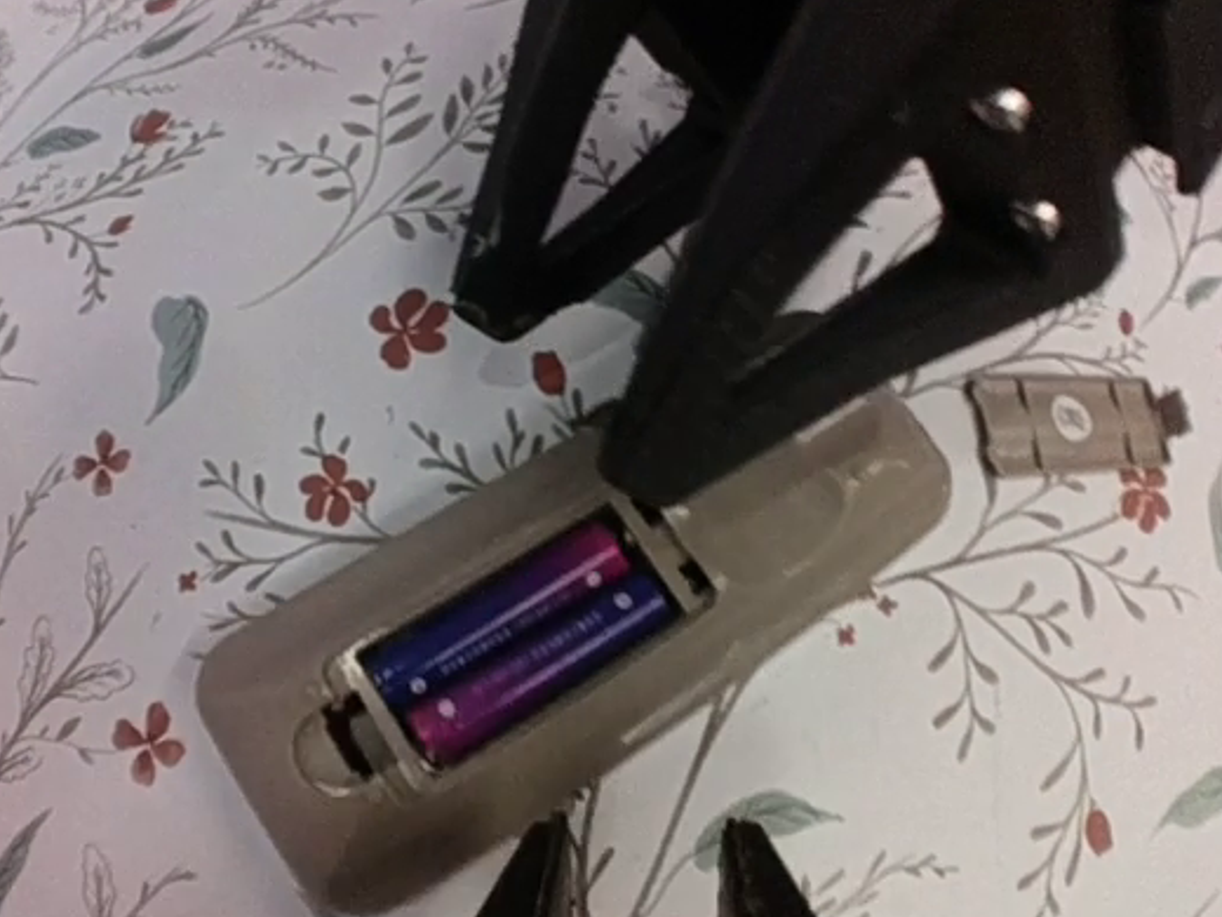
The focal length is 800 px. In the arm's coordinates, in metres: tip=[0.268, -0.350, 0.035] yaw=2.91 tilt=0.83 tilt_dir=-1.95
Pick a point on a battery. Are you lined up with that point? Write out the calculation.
Battery: pixel (454, 723)
Where the gripper would land if lowered vertically: (615, 828)
Gap right in the picture ~ -0.025 m
Gap up in the picture ~ 0.017 m
Picture right, in the arm's axes = (cos(yaw), sin(yaw)) = (cos(2.91), sin(2.91)) = (-0.973, 0.230)
Picture up, in the arm's axes = (-sin(yaw), cos(yaw)) = (-0.230, -0.973)
Move = gap right * picture right + gap up * picture up = -0.025 * (-0.973, 0.230) + 0.017 * (-0.230, -0.973) = (0.020, -0.022) m
Goal = tip + move = (0.268, -0.350) + (0.020, -0.022) = (0.288, -0.372) m
Distance to move = sqrt(0.020**2 + (-0.022)**2) = 0.030 m
Lined up (within 0.02 m)? 0.030 >= 0.02, so no
